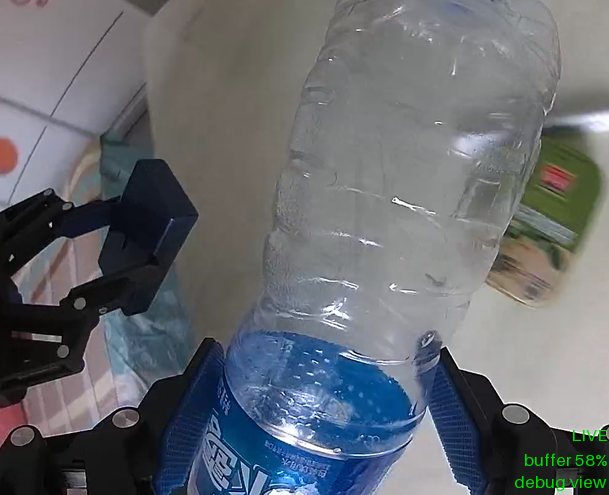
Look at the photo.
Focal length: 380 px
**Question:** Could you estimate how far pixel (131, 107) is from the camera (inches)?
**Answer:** 76 inches

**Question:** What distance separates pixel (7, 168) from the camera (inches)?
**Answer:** 72 inches

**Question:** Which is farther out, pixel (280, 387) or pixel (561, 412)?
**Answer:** pixel (561, 412)

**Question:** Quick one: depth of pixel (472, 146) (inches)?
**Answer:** 5 inches

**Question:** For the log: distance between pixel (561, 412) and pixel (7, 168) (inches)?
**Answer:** 107 inches

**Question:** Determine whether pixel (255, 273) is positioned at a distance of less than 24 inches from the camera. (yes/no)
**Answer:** yes

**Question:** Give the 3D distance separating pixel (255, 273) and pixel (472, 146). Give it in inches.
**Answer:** 9 inches

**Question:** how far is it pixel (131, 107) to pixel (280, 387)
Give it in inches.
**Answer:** 89 inches

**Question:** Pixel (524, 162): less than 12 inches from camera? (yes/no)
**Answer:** yes

